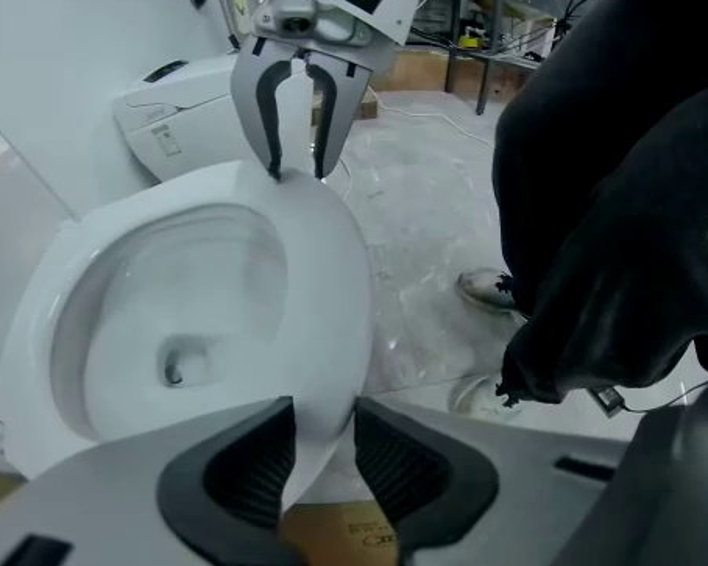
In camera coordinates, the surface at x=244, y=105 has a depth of 0.147 m.
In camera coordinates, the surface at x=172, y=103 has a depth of 0.418 m.
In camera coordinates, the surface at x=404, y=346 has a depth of 0.540 m.
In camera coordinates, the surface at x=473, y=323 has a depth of 0.570 m.
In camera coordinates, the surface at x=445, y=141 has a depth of 1.007 m.
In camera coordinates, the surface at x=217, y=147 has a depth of 0.560 m.
